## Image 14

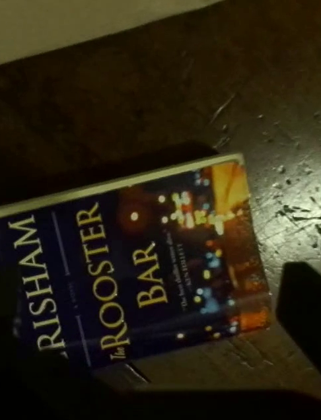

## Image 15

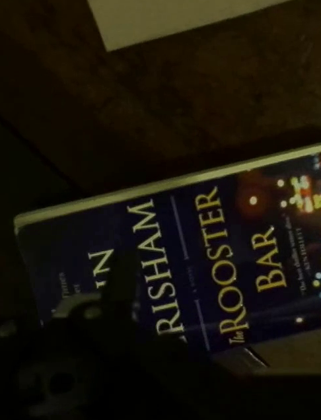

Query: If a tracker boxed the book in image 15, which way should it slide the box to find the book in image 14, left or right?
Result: left
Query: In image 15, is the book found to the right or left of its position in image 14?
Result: right
